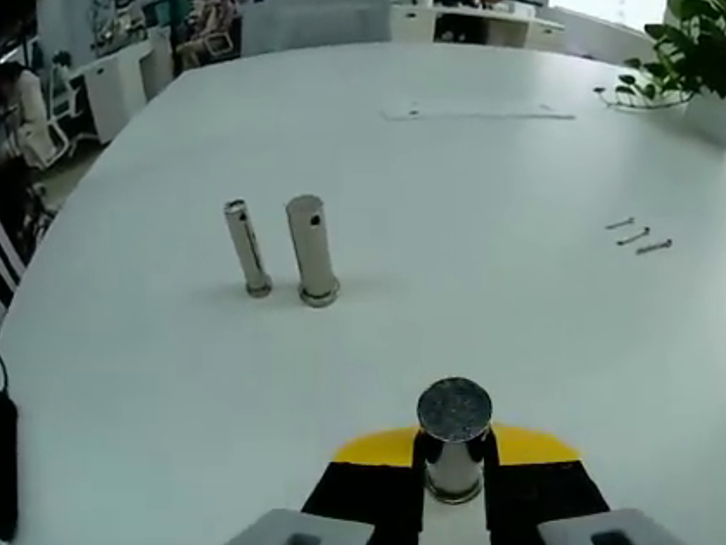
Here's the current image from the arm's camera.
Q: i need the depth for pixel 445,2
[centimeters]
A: About 263.7 cm
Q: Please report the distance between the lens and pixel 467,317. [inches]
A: About 8.2 in
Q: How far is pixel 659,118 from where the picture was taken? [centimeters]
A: About 51.6 cm
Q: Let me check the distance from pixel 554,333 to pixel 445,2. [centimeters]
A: About 354.8 cm
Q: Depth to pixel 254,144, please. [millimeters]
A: About 397 mm
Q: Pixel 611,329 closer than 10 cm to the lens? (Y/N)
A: N
